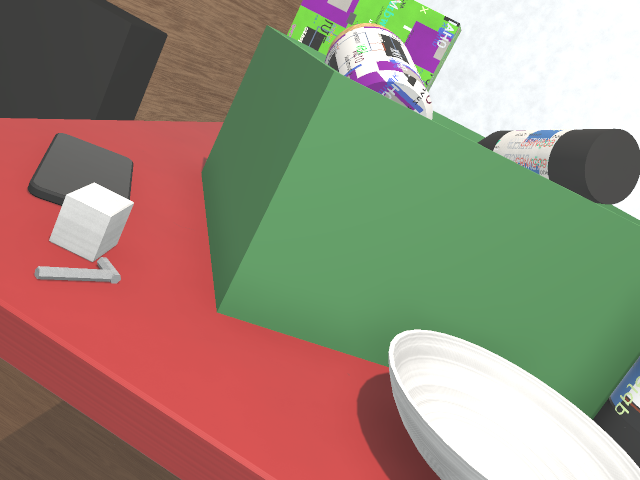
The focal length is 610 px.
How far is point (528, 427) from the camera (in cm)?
42.6
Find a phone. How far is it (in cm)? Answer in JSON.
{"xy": [79, 169], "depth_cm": 48.7}
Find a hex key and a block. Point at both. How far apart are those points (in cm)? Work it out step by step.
Hex key: at (80, 273), depth ≈ 35.3 cm
Block: at (91, 221), depth ≈ 37.3 cm
Offset in the image plane ≈ 3.1 cm
Depth offset = 37.3 - 35.3 = 2.0 cm
Total distance = sqrt(offset in the image plane^2 + depth offset^2) = sqrt(3.1^2 + 2.0^2) = 3.7 cm
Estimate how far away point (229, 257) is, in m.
0.420
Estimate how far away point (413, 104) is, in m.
0.455
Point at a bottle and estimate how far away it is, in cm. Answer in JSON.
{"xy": [575, 159], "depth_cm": 48.3}
